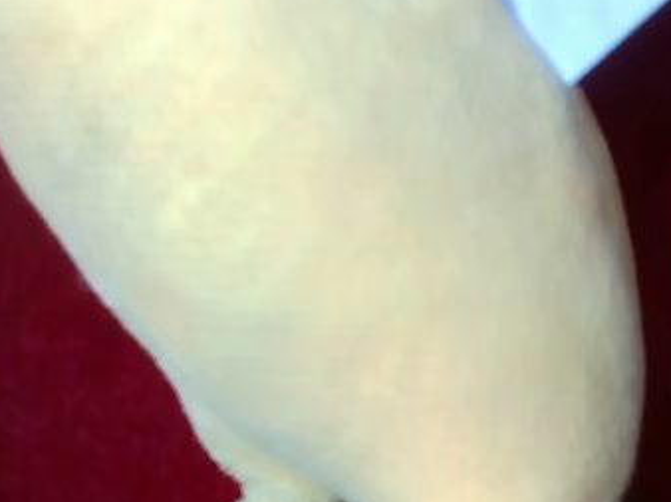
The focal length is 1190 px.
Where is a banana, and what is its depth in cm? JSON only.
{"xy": [300, 179], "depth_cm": 8.8}
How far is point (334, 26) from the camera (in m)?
0.089
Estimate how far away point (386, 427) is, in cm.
9.1
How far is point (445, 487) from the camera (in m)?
0.091
